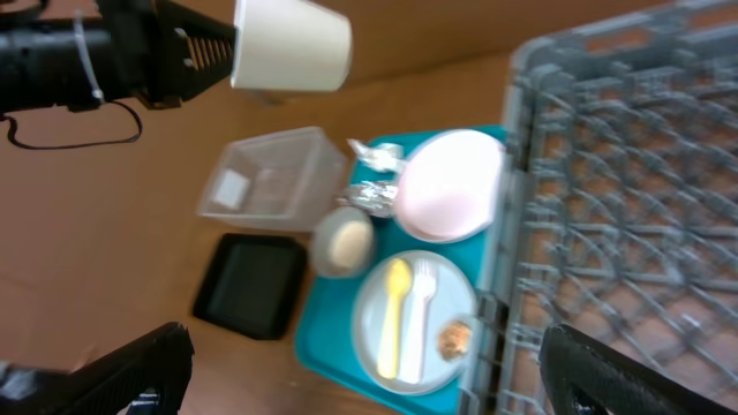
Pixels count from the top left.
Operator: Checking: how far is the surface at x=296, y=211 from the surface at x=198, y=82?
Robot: ~36.6 cm
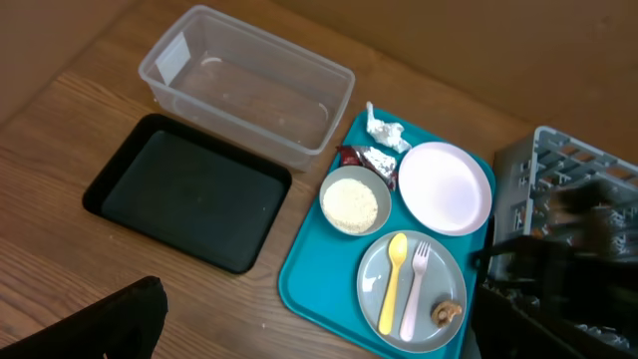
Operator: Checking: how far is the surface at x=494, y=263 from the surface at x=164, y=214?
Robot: ~54.1 cm
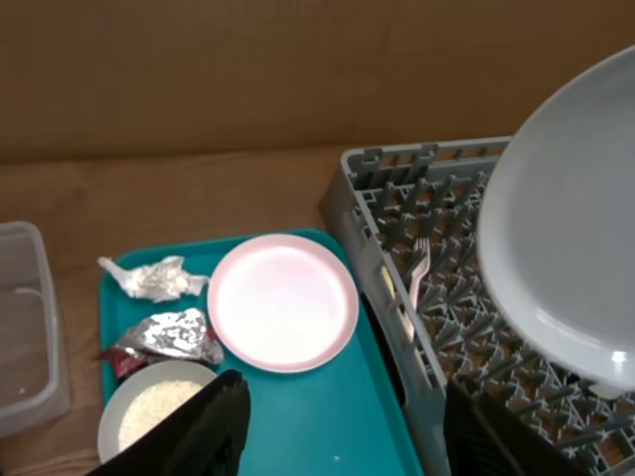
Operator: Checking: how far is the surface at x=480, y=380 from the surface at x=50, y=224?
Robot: ~57.6 cm
